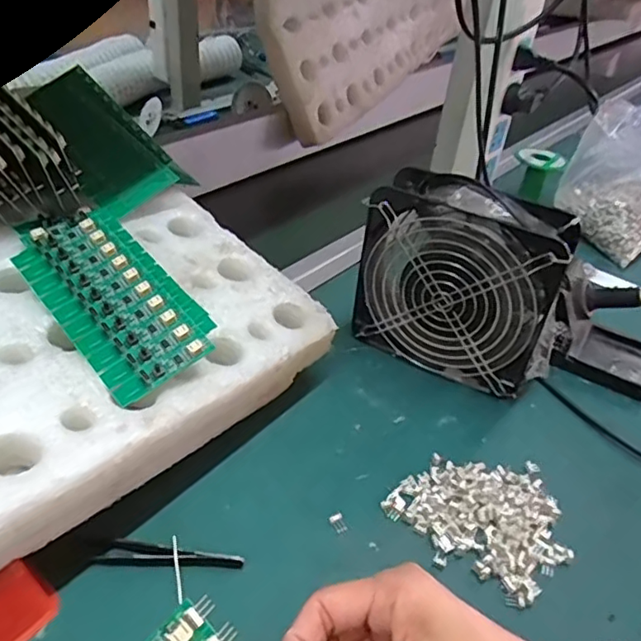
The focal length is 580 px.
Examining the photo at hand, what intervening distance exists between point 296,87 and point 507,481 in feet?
1.78

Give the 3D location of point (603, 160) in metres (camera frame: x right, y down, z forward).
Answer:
(0.349, -0.197, 0.711)

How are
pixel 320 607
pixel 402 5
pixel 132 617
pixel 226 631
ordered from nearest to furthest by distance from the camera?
pixel 226 631
pixel 320 607
pixel 132 617
pixel 402 5

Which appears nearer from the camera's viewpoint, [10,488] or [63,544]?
[10,488]

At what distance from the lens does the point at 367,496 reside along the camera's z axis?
388 mm

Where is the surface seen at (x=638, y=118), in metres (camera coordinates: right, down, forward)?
(0.362, -0.230, 0.656)

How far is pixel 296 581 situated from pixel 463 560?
104mm

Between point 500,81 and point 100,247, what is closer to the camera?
point 100,247

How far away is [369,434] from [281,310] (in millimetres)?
114

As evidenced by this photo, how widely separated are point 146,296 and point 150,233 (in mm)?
104

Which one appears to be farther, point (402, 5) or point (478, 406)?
point (402, 5)

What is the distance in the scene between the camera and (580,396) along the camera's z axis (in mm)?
485

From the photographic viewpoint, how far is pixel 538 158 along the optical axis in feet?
2.37

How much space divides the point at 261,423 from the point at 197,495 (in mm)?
72

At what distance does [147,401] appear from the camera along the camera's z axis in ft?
1.12

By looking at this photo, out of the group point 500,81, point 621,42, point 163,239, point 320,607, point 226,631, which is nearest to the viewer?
point 226,631

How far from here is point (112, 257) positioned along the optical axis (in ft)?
1.24

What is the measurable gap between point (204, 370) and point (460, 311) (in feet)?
0.67

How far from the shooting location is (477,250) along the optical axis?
415 mm

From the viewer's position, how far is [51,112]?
18.95 inches

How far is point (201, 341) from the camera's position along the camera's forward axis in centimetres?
34.3

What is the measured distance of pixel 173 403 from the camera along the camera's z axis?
0.33 m

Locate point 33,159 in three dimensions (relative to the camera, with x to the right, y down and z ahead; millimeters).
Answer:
(-196, -110, 394)
